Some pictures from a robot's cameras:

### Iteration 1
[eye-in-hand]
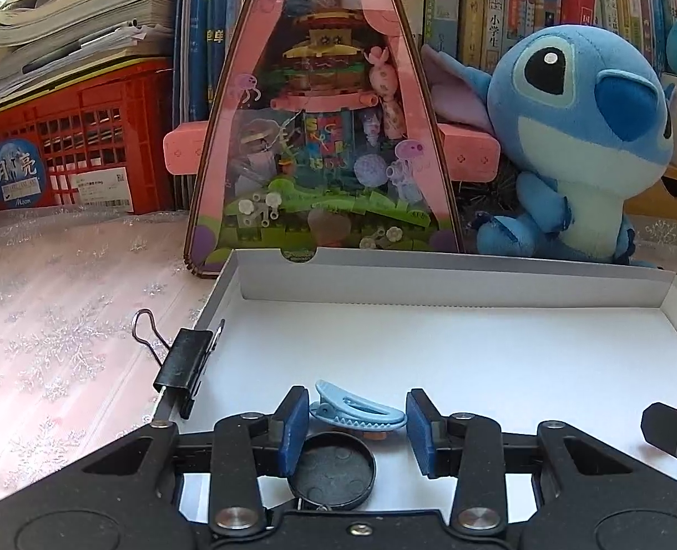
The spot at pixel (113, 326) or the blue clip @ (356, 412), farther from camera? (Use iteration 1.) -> spot at pixel (113, 326)

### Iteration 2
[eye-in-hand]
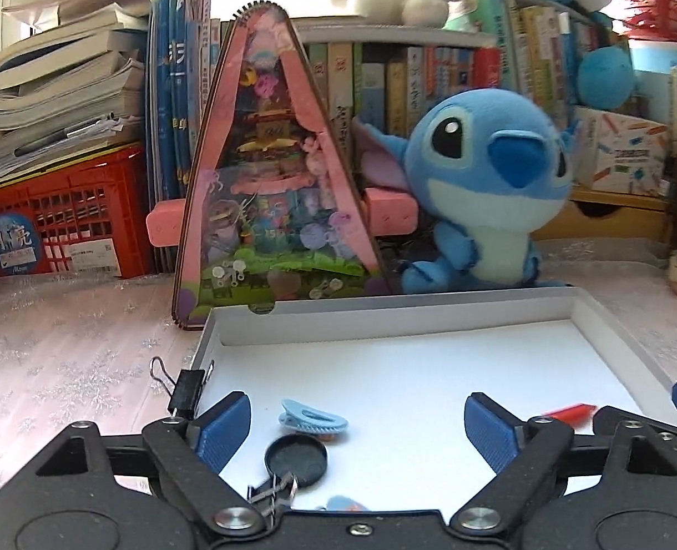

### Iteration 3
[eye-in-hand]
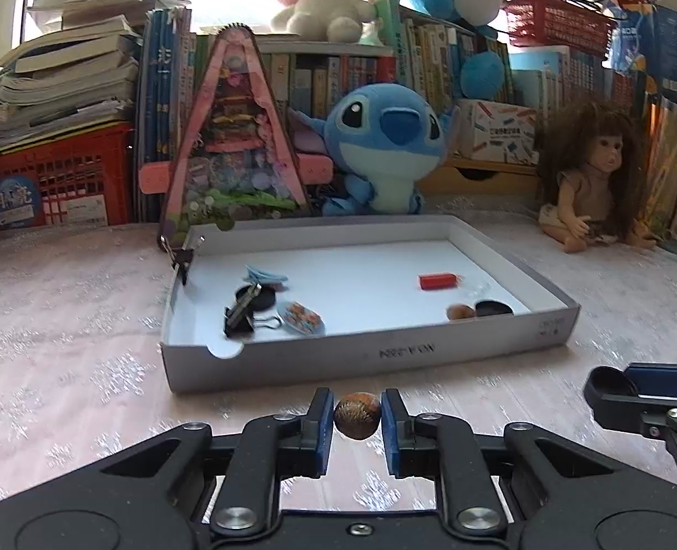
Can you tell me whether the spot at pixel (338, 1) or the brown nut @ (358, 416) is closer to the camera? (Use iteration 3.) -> brown nut @ (358, 416)
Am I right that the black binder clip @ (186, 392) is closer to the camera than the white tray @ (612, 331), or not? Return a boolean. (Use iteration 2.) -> True
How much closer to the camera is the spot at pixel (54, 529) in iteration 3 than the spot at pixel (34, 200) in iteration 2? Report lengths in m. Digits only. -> 0.309
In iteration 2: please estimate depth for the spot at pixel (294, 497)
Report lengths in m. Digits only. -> 0.186
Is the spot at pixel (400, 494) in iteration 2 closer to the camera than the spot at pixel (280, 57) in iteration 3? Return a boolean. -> True
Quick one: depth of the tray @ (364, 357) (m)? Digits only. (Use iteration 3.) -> 0.246
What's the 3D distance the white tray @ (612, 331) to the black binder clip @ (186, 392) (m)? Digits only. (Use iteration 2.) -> 0.297
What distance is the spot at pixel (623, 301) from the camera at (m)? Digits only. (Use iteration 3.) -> 0.374
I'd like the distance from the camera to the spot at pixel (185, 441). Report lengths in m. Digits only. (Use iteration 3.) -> 0.086
